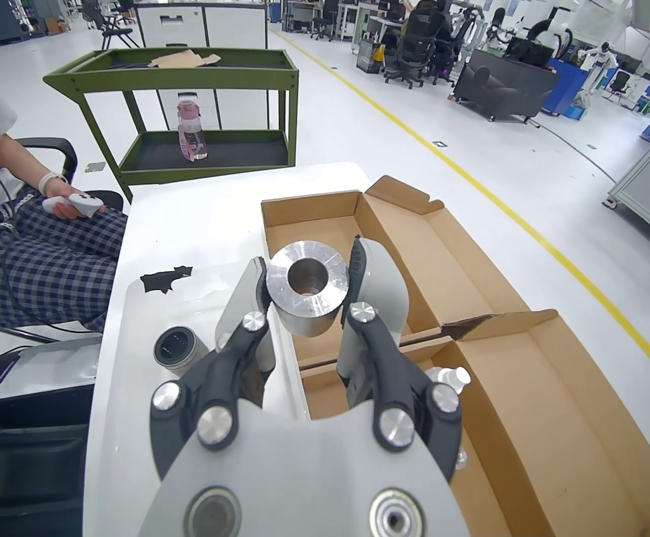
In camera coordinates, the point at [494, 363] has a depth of 30.9 cm.
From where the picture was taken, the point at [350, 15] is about 445.9 cm away.
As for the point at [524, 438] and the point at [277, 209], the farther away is the point at [277, 209].
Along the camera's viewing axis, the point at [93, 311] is 49.0 cm out.
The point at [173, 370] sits 29.3 cm from the camera.
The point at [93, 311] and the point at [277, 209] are 44.0 cm apart.
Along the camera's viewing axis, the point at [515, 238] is 145.6 cm out.
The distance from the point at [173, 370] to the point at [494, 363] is 41.6 cm.
